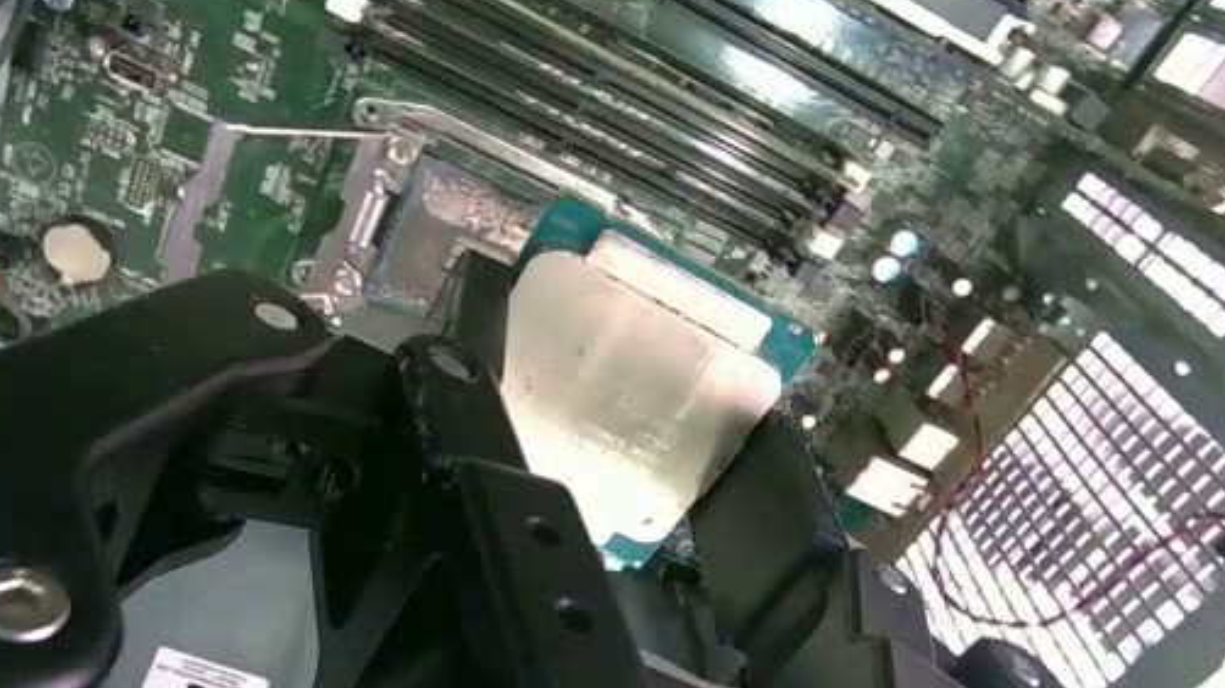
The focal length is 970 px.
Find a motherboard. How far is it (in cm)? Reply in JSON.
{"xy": [323, 69], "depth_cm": 27.3}
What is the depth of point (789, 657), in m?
0.122
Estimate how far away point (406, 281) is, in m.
0.305
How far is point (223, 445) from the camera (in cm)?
10.2
